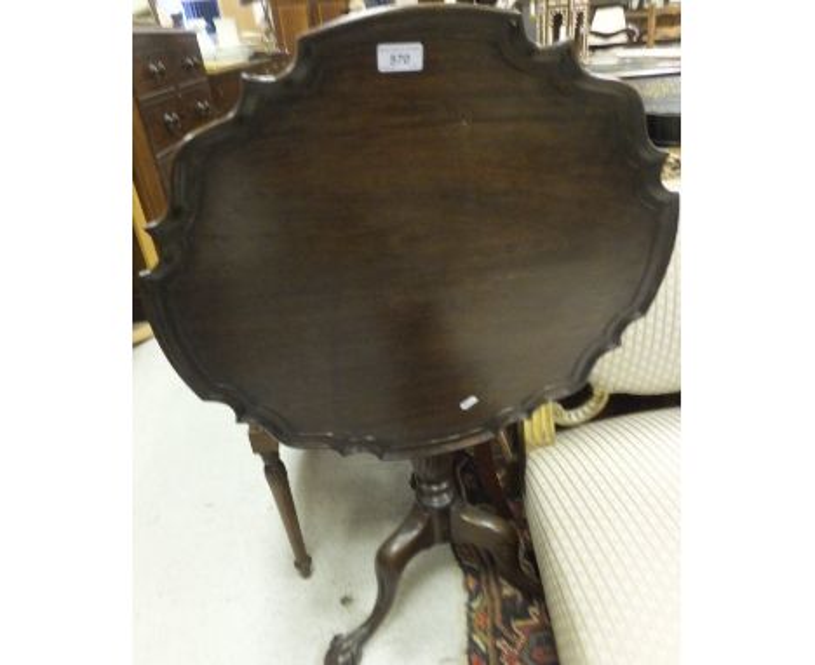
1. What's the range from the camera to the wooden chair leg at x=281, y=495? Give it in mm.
1244 millimeters
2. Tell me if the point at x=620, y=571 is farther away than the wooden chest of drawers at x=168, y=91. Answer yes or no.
no
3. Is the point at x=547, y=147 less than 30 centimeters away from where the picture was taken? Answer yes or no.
no
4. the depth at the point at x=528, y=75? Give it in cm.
68.4 centimeters
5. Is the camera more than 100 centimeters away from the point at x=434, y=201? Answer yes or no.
no
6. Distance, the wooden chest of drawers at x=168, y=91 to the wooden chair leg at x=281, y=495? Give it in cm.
138.7 centimeters
